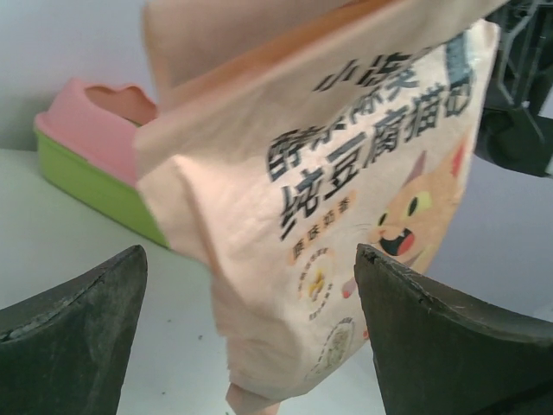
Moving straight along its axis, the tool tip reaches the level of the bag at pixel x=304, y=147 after 3.7 cm.
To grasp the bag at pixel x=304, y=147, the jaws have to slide right.
